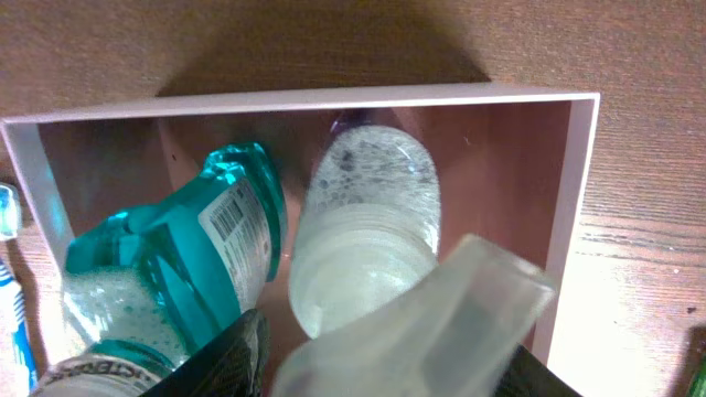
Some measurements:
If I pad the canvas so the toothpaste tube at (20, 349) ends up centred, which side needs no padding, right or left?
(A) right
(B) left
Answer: (A) right
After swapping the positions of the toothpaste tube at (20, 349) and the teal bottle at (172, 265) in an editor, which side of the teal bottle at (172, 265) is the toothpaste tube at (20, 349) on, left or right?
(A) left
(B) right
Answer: (B) right
